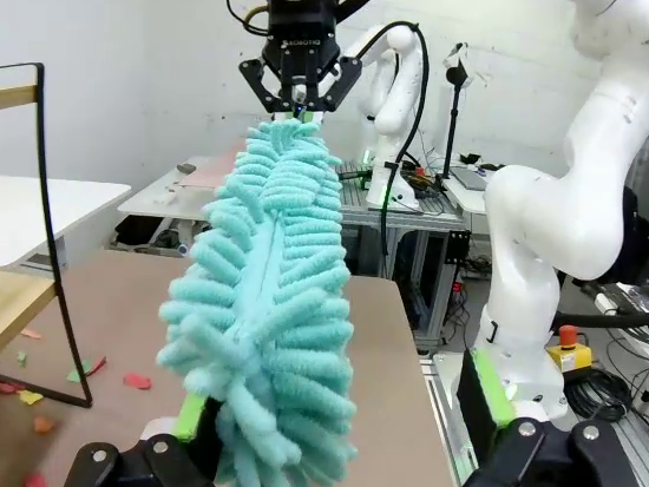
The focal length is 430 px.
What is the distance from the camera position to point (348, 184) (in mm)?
2032

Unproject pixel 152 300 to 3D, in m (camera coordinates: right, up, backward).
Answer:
(-0.269, -0.090, -0.631)

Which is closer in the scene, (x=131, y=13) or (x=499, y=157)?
(x=131, y=13)

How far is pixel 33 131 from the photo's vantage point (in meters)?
1.636

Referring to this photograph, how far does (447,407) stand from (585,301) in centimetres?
258.1

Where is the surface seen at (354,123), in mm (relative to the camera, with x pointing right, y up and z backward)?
(225, 886, -3065)

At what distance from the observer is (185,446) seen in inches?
3.79

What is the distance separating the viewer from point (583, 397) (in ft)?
2.165

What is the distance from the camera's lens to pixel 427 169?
2.271 meters

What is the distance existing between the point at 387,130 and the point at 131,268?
3.767 ft

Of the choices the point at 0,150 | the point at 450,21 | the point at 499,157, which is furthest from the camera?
the point at 499,157

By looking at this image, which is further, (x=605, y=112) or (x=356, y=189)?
(x=356, y=189)

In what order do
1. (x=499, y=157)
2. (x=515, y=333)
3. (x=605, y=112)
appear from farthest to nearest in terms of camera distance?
(x=499, y=157) → (x=515, y=333) → (x=605, y=112)

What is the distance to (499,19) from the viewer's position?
2.892m

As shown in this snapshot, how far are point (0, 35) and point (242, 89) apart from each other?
199.5 centimetres

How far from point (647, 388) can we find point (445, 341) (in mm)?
1328

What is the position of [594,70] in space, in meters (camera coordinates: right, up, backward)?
(2.460, 1.556, -3.111)

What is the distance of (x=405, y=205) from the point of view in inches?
66.43

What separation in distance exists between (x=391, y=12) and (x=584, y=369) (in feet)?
9.637

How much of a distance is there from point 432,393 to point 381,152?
1147 mm

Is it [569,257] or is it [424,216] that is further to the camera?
[424,216]

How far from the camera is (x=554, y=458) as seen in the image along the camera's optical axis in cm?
8.1

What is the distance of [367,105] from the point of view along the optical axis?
2378 millimetres
